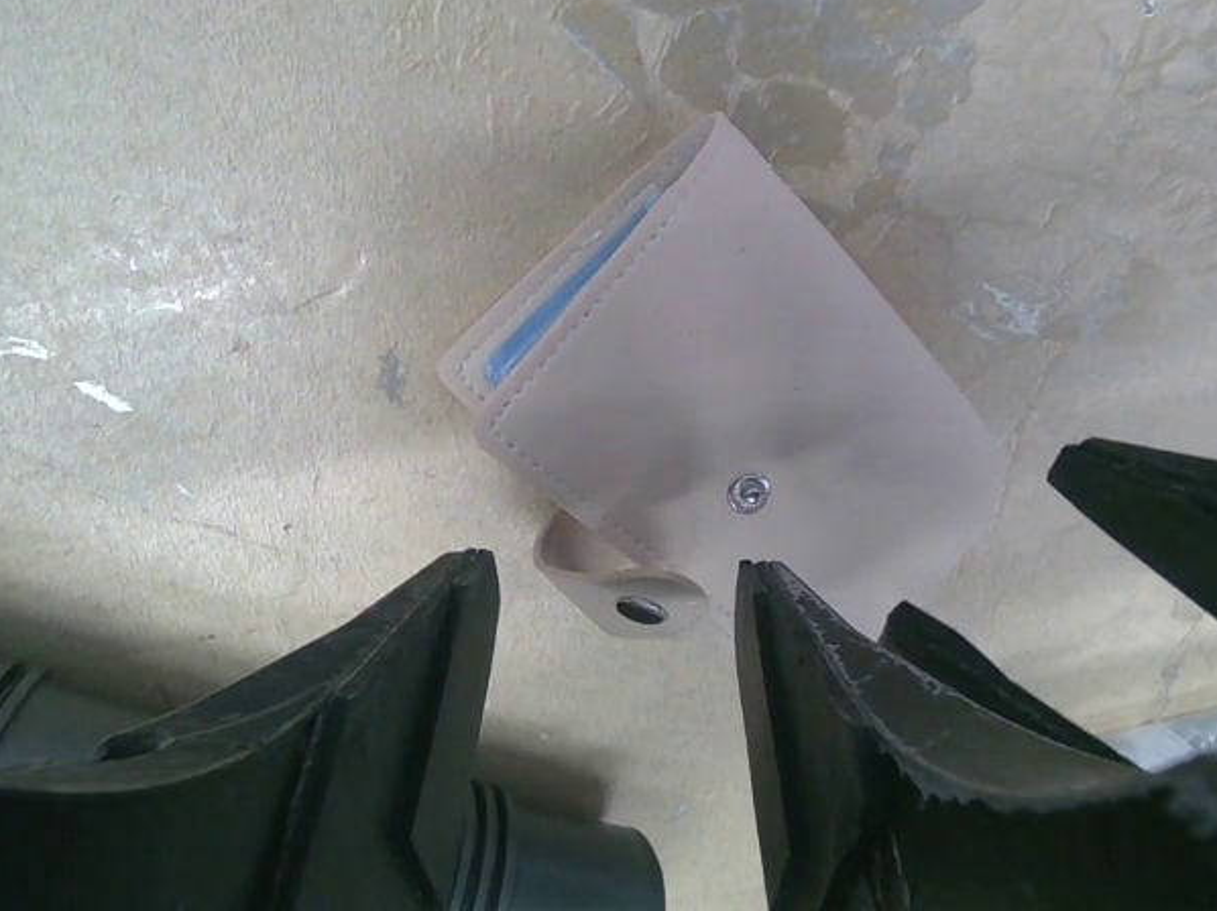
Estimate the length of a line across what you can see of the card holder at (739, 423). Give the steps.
Physical size ≈ 8.8 cm
Opposite edges: (548, 576), (880, 297)
Size in pixels = √((880 − 548)² + (576 − 297)²) = 434 px
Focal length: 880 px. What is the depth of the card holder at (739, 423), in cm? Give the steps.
Depth = focal length × physical size / size in pixels = 880 × 8.8 / 434 = 17.8 cm
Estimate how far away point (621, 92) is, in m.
0.171
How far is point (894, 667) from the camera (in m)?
0.094
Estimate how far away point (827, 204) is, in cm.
18.8
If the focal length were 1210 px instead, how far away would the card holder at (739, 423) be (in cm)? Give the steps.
Depth = focal length × physical size / size in pixels = 1210 × 8.8 / 434 = 24.5 cm
